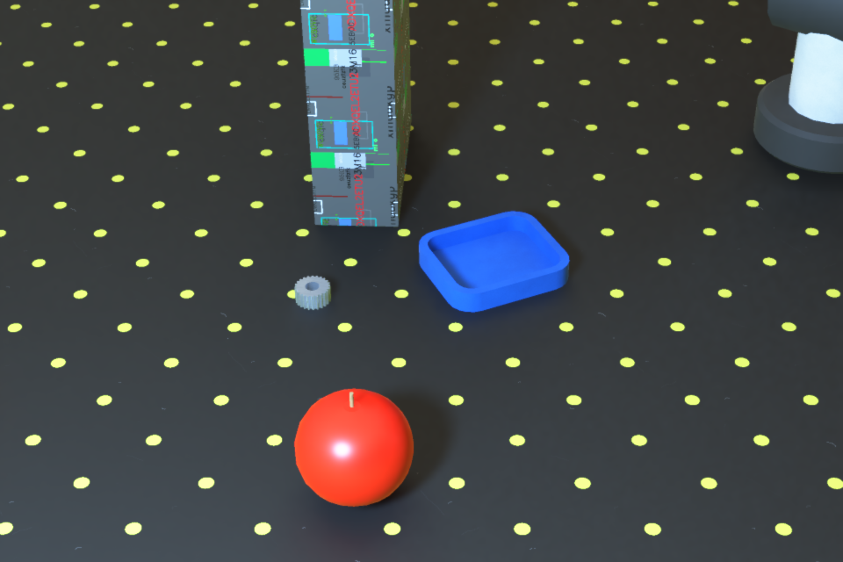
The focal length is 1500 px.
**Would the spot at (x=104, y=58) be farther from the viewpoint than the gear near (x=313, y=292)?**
Yes.

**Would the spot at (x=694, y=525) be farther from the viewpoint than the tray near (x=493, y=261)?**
No.

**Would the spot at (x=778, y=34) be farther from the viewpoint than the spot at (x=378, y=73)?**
Yes.

